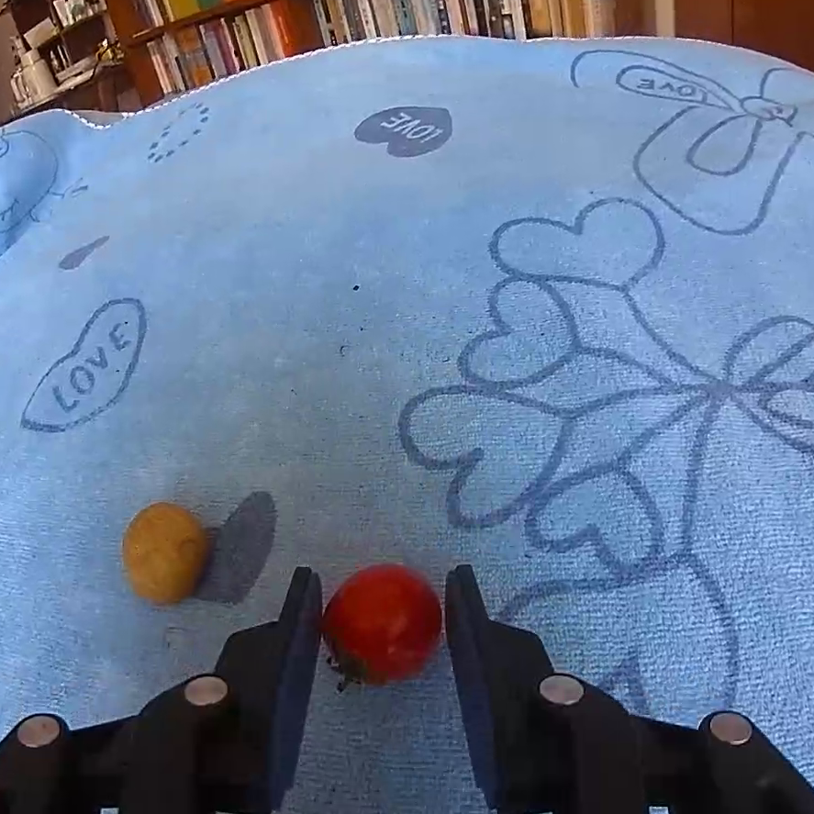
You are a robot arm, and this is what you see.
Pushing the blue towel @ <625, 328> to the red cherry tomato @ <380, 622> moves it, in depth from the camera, closer
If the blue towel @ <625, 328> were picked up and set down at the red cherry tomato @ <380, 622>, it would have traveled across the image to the left.
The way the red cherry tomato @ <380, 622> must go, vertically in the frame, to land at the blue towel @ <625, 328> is up.
